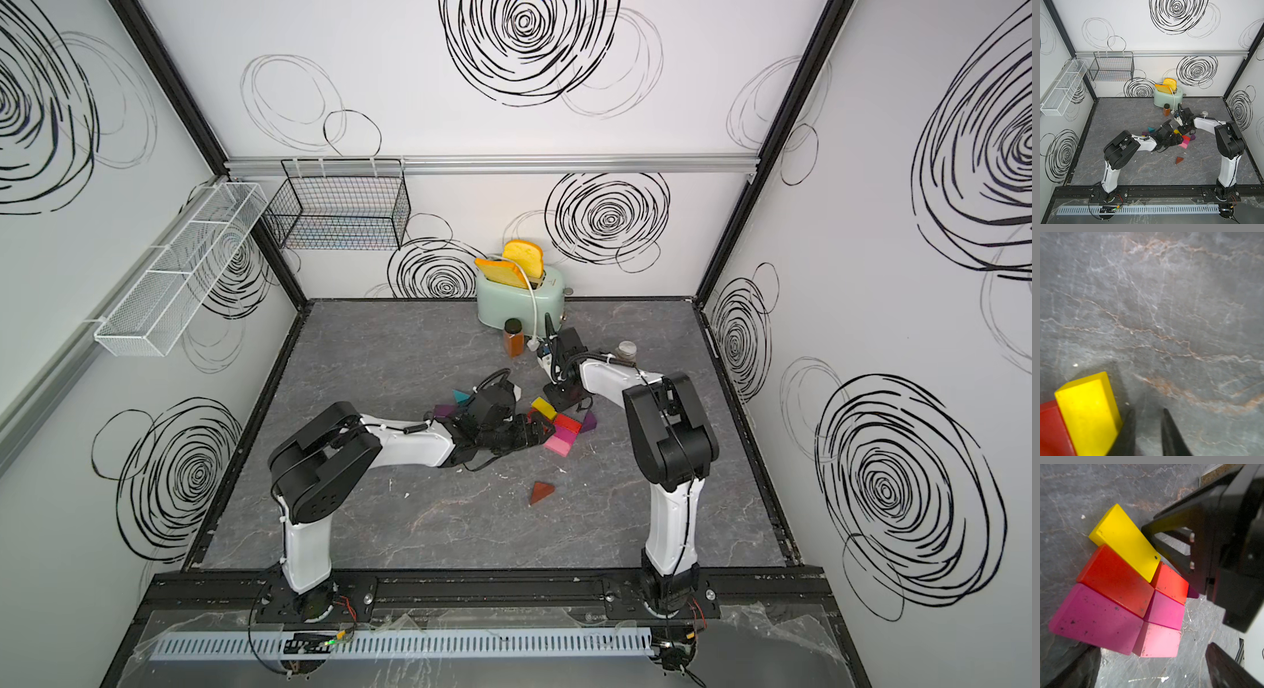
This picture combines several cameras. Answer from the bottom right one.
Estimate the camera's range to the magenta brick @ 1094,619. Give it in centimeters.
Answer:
8.2 cm
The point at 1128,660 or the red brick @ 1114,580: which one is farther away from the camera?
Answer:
the point at 1128,660
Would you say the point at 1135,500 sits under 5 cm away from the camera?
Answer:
nope
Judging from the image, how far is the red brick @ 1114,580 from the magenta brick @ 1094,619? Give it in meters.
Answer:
0.027 m
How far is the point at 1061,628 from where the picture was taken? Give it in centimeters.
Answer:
6.9 cm
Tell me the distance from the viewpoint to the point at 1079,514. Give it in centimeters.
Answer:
8.9 cm
